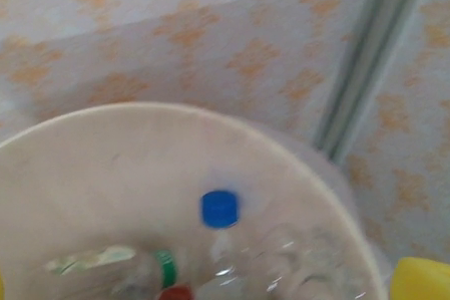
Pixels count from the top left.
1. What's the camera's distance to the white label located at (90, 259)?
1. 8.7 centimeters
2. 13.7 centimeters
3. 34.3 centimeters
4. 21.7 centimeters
3
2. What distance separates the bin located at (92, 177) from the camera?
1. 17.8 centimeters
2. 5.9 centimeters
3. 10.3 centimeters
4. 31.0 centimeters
4
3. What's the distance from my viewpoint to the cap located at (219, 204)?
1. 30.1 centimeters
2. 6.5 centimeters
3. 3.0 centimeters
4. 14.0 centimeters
1
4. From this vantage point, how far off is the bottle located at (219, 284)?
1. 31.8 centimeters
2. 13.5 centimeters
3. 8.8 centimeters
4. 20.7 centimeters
1
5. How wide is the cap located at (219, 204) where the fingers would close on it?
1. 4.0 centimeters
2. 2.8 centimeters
2
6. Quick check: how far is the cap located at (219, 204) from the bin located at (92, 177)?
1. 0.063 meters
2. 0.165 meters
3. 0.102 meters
3
